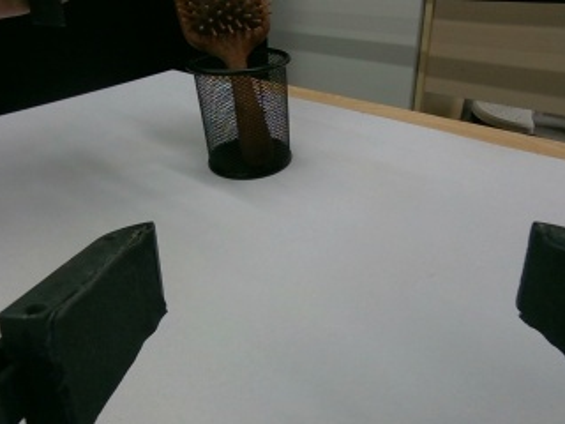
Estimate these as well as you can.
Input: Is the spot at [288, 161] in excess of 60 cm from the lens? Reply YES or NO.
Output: NO
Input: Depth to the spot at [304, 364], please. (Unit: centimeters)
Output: 19.4 cm
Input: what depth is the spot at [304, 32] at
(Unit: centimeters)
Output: 167.1 cm
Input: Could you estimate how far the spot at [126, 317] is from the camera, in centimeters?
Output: 7.5 cm
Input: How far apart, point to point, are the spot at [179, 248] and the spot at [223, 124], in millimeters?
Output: 116 mm
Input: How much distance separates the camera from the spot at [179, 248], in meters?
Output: 0.280 m
